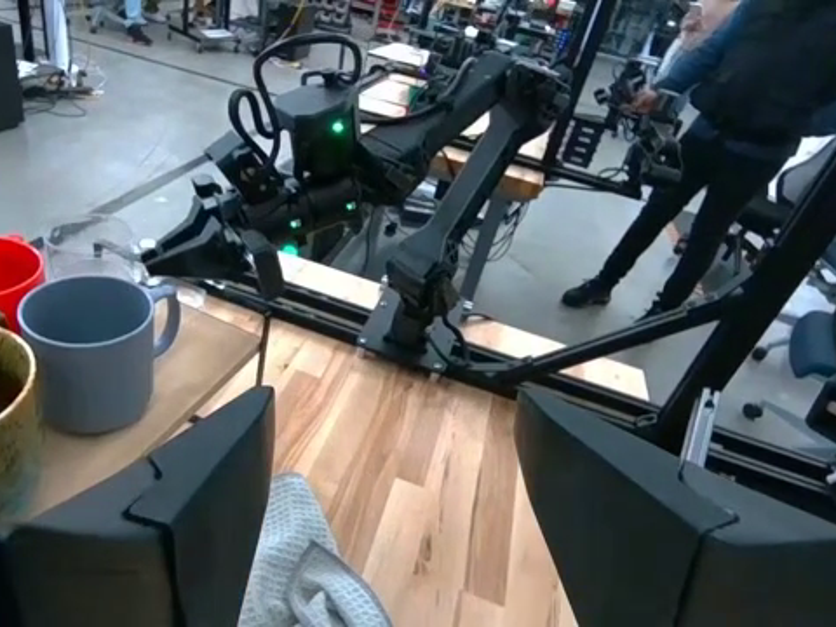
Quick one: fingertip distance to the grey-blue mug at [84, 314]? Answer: ~37.2 centimetres
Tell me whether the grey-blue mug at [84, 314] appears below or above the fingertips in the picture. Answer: above
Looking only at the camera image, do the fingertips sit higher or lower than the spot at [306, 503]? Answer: higher
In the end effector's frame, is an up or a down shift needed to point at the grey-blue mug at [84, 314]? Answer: down
